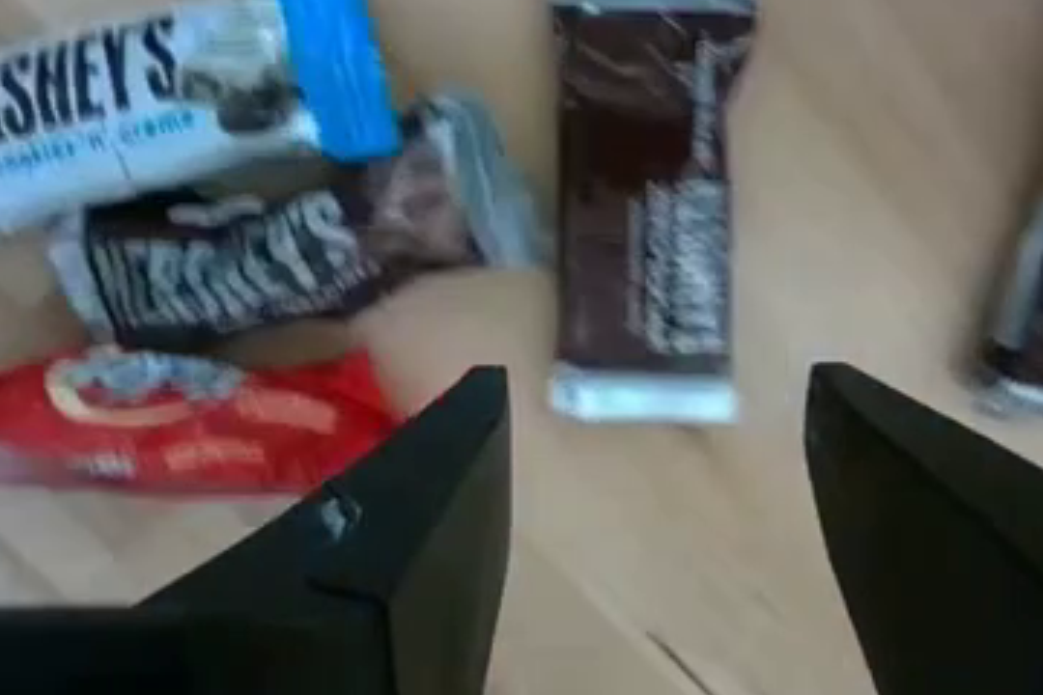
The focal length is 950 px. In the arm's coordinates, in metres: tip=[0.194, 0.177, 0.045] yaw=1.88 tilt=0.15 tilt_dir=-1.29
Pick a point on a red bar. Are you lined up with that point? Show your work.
Red bar: pixel (143, 412)
Spot straight below the gripper: (701, 278)
Gap right in the image ≈ -0.089 m
Gap up in the image ≈ -0.022 m
Image right, in the arm's axes = (cos(yaw), sin(yaw)) = (cos(1.88), sin(1.88)) = (-0.304, 0.953)
Image up, in the arm's axes = (-sin(yaw), cos(yaw)) = (-0.953, -0.304)
Move = gap right · image right + gap up · image up = -0.089 · (-0.304, 0.953) + (-0.022) · (-0.953, -0.304) = (0.048, -0.078) m
Goal = tip + move = (0.194, 0.177) + (0.048, -0.078) = (0.242, 0.099) m
Distance to move = √(0.048² + (-0.078)²) = 0.092 m
Lined up (within 0.02 m)? 0.092 ≥ 0.02, so no
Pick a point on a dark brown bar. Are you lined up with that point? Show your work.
Dark brown bar: pixel (650, 218)
Spot straight below the gripper: (701, 278)
Gap right in the image ≈ -0.008 m
Gap up in the image ≈ 0.010 m
Image right, in the arm's axes = (cos(yaw), sin(yaw)) = (cos(1.88), sin(1.88)) = (-0.304, 0.953)
Image up, in the arm's axes = (-sin(yaw), cos(yaw)) = (-0.953, -0.304)
Move = gap right · image right + gap up · image up = -0.008 · (-0.304, 0.953) + 0.010 · (-0.953, -0.304) = (-0.007, -0.011) m
Goal = tip + move = (0.194, 0.177) + (-0.007, -0.011) = (0.187, 0.166) m
Distance to move = √((-0.007)² + (-0.011)²) = 0.013 m
Lined up (within 0.02 m)? 0.013 < 0.02, so yes
